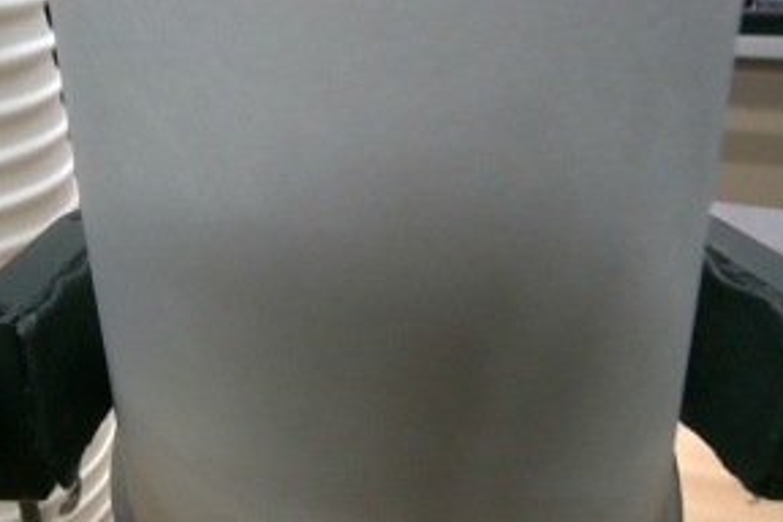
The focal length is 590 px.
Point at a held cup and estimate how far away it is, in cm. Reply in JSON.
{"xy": [395, 183], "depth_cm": 4.7}
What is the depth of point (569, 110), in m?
0.046
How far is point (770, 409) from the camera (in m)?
0.068
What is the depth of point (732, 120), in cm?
136.6
